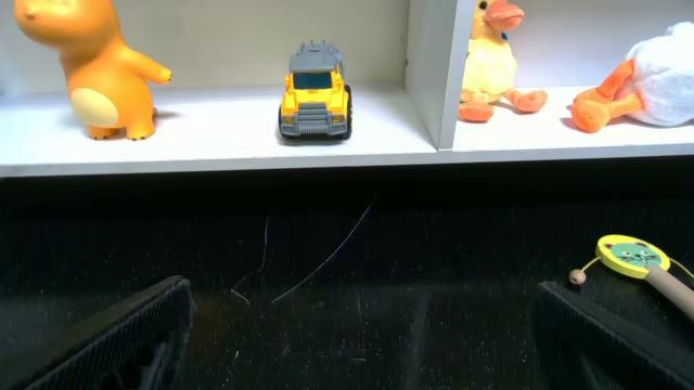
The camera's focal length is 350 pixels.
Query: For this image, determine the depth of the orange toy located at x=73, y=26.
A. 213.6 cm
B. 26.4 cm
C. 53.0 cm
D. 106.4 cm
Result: B
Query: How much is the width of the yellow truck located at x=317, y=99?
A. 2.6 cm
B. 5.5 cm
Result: B
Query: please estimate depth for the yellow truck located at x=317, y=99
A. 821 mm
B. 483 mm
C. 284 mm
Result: C
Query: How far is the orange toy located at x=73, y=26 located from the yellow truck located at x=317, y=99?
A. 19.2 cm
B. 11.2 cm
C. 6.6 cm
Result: A
